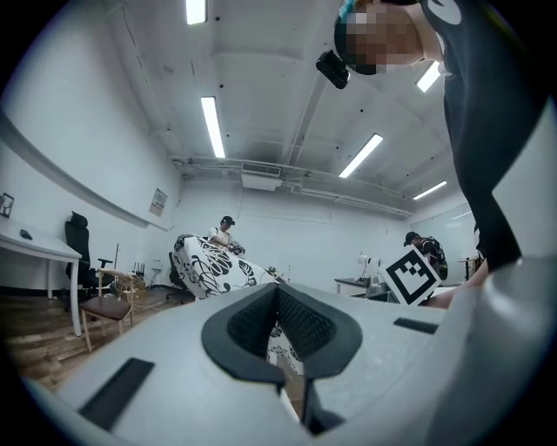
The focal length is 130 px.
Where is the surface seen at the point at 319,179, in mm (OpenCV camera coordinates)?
(1197, -1152, 3490)

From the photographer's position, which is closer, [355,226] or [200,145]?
[200,145]

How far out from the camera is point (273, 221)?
3334mm

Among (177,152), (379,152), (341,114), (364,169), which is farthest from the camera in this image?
(364,169)

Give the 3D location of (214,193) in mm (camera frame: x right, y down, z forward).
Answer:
(-1669, -722, 3266)

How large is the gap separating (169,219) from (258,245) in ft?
7.769

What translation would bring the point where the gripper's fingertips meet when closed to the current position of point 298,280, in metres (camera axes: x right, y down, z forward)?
(0.502, 1.392, 2.902)

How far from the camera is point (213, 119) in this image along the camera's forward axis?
1.488 meters

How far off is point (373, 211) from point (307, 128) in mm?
3675

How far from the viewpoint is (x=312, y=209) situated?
3.603 m

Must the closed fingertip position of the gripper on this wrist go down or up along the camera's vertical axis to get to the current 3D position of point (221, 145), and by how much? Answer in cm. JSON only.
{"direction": "up", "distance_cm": 134.7}

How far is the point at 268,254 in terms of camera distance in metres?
3.084

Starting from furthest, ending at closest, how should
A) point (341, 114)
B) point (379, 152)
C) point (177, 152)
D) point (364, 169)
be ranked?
point (364, 169) → point (379, 152) → point (177, 152) → point (341, 114)

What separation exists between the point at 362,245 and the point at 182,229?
5066 millimetres

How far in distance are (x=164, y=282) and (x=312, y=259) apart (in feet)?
12.373

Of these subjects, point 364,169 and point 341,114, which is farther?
point 364,169

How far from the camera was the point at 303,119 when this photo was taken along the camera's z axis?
6.791 ft

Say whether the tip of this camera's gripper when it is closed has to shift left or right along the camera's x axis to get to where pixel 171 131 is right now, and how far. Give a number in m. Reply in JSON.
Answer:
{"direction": "left", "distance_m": 1.895}

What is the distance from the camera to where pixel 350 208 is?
12.613 ft

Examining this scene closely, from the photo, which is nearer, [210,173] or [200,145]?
[200,145]

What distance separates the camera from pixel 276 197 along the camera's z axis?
353.4cm

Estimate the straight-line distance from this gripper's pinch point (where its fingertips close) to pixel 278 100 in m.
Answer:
2.605

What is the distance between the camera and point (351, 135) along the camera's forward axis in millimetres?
2367

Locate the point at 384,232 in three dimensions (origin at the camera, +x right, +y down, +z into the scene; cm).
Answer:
(379.1, 40.1, 388.1)

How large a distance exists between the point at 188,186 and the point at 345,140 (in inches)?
164.77

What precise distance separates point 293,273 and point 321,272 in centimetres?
75.2

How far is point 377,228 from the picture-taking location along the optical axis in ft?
12.650
